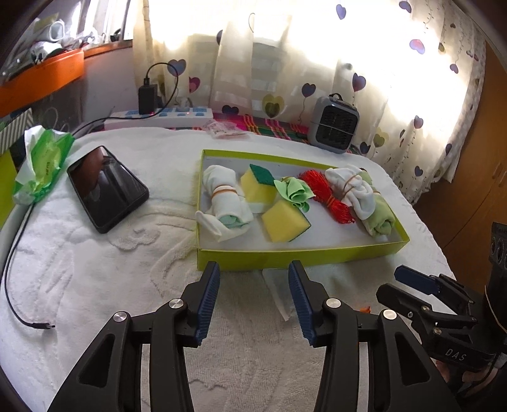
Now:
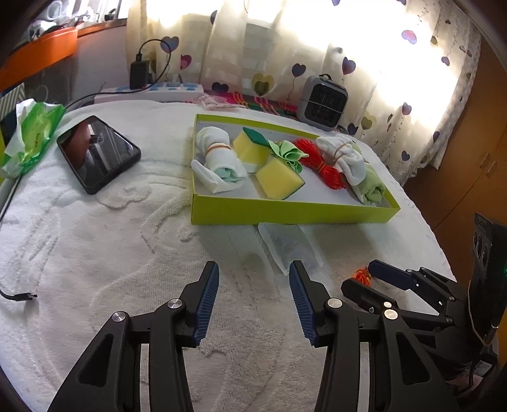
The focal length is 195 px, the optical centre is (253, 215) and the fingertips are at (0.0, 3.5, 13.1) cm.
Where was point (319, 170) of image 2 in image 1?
[328, 204]
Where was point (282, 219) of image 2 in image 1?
[286, 265]
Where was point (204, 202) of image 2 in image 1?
[208, 253]
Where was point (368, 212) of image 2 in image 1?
[376, 249]
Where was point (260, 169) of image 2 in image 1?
[267, 210]
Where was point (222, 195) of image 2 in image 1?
[226, 246]
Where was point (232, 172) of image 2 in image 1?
[236, 218]
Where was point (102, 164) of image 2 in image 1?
[111, 201]
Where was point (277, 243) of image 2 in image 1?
[280, 288]
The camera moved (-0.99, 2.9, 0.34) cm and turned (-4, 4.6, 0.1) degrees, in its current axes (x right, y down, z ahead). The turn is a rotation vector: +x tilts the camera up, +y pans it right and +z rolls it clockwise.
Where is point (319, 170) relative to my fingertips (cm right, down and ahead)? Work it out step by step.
In image 1: (328, 204)
Lens distortion: too large to triangulate
Depth by eye ≈ 24.8 cm
Right of the camera ≈ 8.9 cm
Down from the camera ≈ -6.1 cm
Offset = (right, down, depth) - fingertips = (8.9, -6.1, 24.8) - (0.0, 3.5, 13.1) = (8.9, -9.6, 11.7) cm
Is that point where the fingertips would close? no
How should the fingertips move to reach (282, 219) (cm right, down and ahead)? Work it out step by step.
In image 1: (286, 265)
Lens distortion: small
Without the rotation = (286, 265) rotated by (4, -4.6, -0.1) degrees = (270, 250)
Disparity in y = 250 - 219 = 31 px
Pixels from centre = 250 - 215 = 35 px
Depth = (focal length · move down - pixels from centre · move ahead) / disparity = (195 · 2.9 - 35 · 0.34) / 31 = (565.5 - 11.9) / 31 = 553.6 / 31 = 17.9 cm
Right of the camera = (x - centre x) · depth / focal length = (282 - 253) · 17.9 / 195 = 2.7 cm
Down from the camera = (y - centre y) · depth / focal length = (219 - 215) · 17.9 / 195 = 0.4 cm
Offset = (right, down, depth) - fingertips = (2.7, 0.4, 17.9) - (0.0, 3.5, 13.1) = (2.7, -3.1, 4.8) cm
Is that point where the fingertips would close? no
